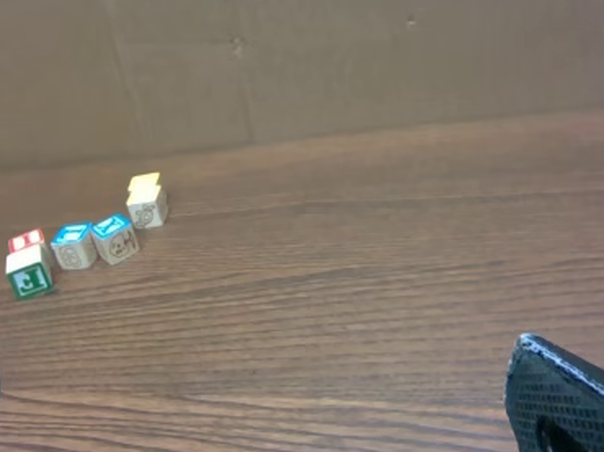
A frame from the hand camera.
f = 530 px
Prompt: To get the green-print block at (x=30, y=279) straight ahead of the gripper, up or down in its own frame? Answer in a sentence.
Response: For pointing at the green-print block at (x=30, y=279), the required vertical shift in the gripper frame is down.

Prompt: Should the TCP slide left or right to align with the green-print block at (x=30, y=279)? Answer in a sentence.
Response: The side of the gripper that the green-print block at (x=30, y=279) is on is the left.

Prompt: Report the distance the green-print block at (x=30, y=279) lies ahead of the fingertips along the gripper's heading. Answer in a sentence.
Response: The gripper's remaining advance to be level with the green-print block at (x=30, y=279) is 29.8 cm.

